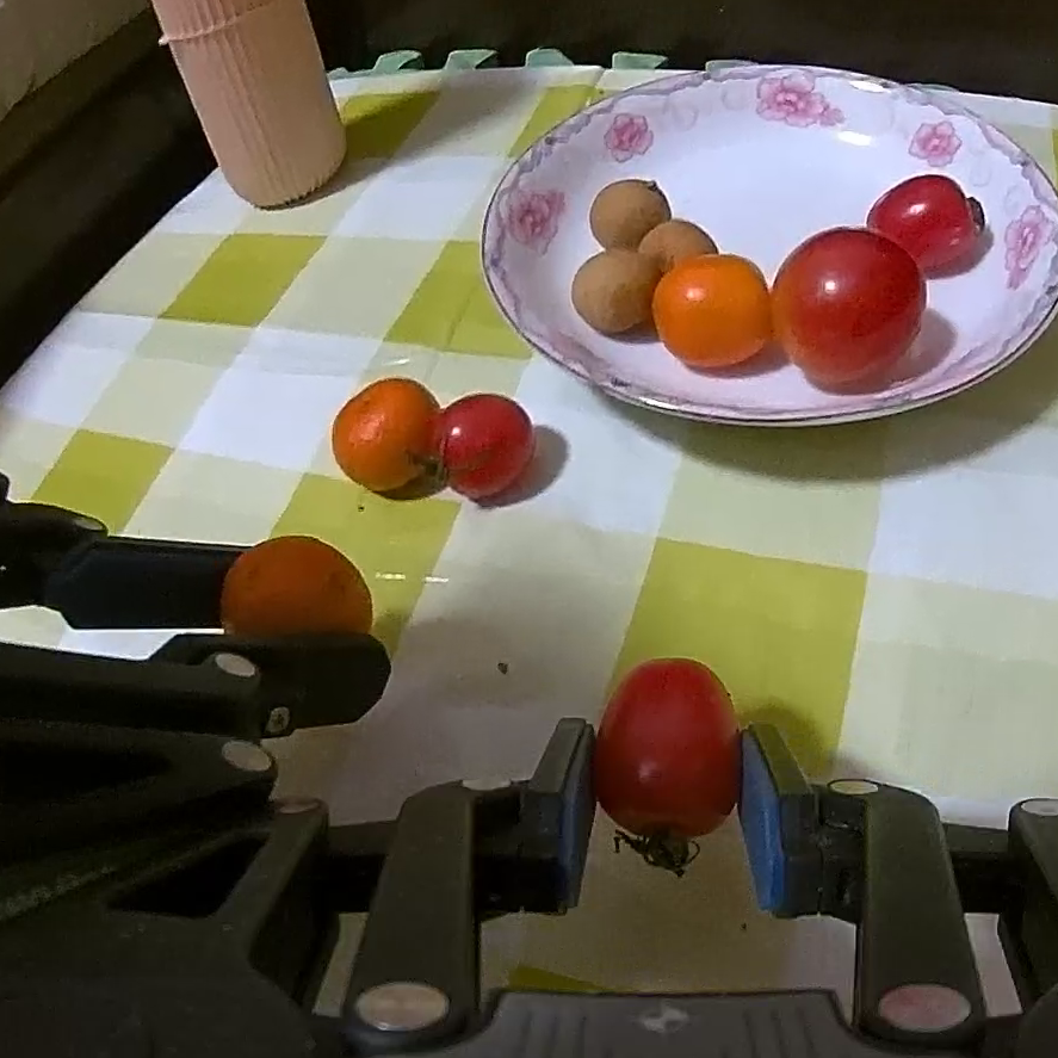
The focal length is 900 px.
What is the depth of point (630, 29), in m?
0.372
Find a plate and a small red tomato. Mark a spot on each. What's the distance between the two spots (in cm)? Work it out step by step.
Plate: at (756, 153), depth ≈ 30.8 cm
Small red tomato: at (484, 433), depth ≈ 22.9 cm
Gap in the image plane ≈ 14.2 cm
Depth gap = 30.8 − 22.9 = 7.9 cm
Total distance = √(gap in the image plane² + depth gap²) = √(14.2² + 7.9²) = 16.2 cm
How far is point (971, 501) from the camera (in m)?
0.228
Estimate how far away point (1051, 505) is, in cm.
22.4
